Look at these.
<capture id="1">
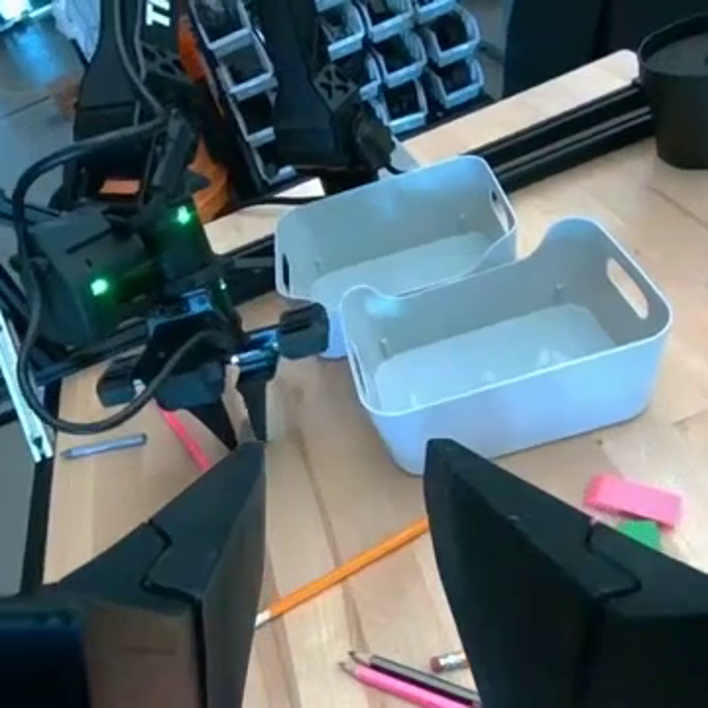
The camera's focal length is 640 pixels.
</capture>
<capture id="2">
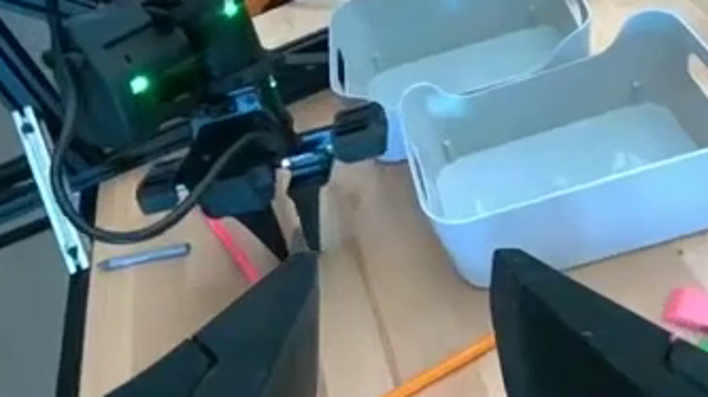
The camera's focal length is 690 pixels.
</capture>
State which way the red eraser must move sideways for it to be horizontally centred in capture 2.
left
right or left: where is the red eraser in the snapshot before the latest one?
right
